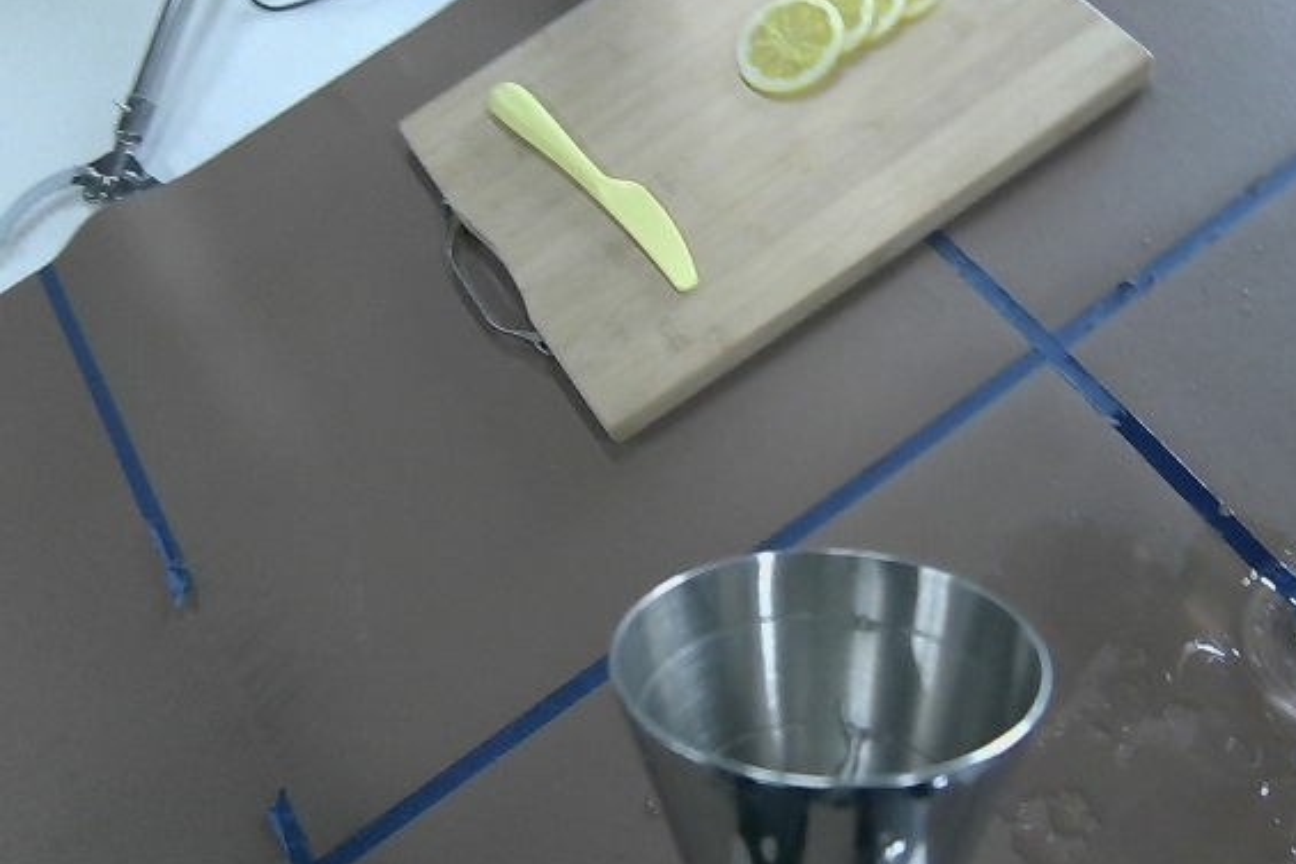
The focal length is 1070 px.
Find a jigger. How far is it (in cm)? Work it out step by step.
Position in the image: (797, 819)
Edge pixels: (645, 764), (1008, 764)
Span in pixels = 1008 - 645 = 363 px
Actual span: about 6.2 cm
Depth = focal length * actual span / span in pixels = 1070 * 6.2 / 363 = 18.3 cm
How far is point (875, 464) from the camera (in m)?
0.477
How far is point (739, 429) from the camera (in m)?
0.494
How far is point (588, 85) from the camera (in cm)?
55.9
